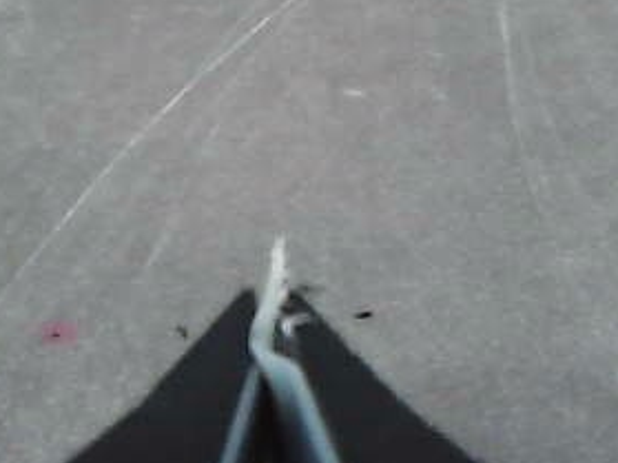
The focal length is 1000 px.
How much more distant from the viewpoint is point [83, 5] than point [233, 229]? around 0.123 meters
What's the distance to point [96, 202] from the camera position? around 0.333 meters
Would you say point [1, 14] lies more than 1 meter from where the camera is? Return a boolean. false
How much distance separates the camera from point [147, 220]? around 0.326 meters
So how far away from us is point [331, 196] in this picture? around 0.333 meters
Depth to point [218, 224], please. around 0.323 meters
